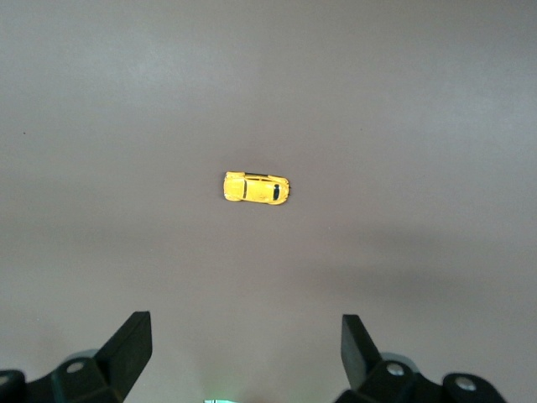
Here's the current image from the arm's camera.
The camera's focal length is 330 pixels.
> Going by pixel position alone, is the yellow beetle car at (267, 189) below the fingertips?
No.
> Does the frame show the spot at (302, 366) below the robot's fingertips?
Yes.
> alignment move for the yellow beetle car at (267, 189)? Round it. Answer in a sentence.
Shift it 0.01 m right and 0.04 m up.
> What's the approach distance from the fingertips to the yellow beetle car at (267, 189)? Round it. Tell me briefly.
Around 0.35 m to go.
